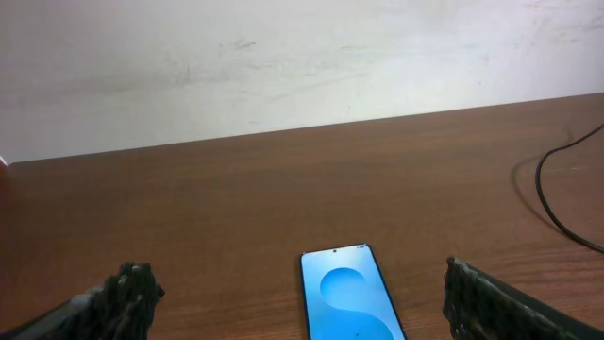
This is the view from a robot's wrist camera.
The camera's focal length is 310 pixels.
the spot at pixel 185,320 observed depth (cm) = 27.2
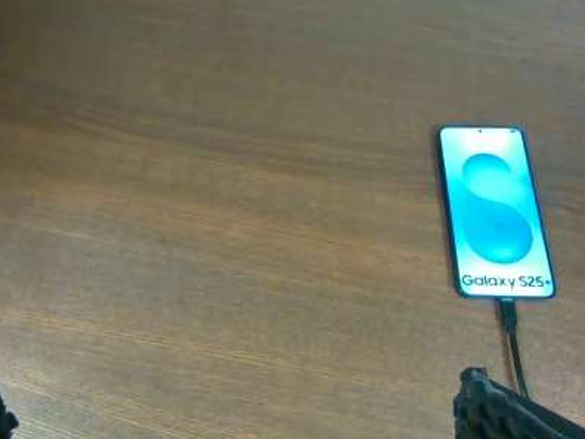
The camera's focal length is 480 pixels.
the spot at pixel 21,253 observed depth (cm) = 37.8
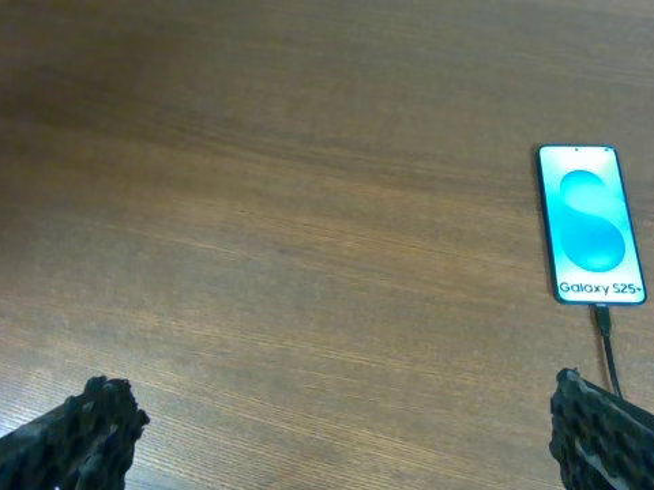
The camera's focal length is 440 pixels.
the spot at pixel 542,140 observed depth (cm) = 43.0
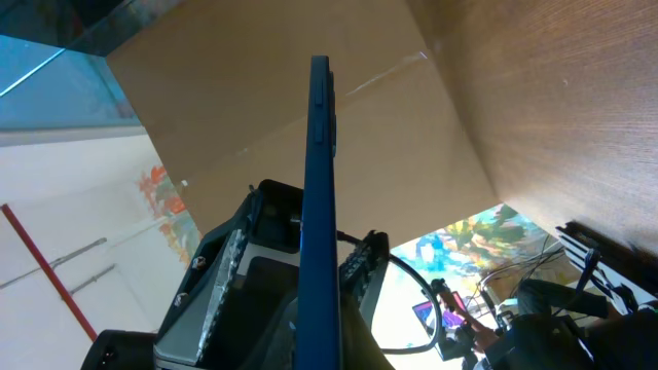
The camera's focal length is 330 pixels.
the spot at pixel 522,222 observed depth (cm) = 245.4
